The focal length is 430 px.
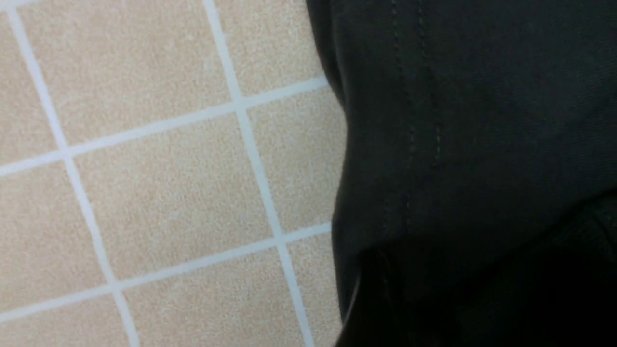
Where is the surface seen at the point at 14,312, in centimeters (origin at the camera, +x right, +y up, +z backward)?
(-8.8, -4.0, -13.0)

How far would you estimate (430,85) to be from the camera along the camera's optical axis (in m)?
0.110

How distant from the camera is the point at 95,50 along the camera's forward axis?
0.117 meters

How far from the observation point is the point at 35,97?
4.69 inches

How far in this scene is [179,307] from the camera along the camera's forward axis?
13.2 cm

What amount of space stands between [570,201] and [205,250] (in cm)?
10.2

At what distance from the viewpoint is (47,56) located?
11.7cm

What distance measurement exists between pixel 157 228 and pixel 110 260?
0.057 feet

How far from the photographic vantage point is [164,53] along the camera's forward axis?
0.118 metres

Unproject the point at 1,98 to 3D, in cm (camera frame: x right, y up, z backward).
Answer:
(-8.4, 2.2, -11.9)

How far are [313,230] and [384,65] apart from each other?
5.0 cm

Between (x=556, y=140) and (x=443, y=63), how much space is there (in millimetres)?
36

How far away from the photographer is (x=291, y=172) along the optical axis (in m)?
0.124

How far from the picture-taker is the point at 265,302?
0.132 meters

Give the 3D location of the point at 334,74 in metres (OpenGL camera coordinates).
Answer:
(0.007, 0.028, -0.116)

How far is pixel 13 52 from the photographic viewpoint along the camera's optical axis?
117 mm

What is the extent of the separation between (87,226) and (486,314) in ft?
0.371

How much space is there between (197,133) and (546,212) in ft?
0.317
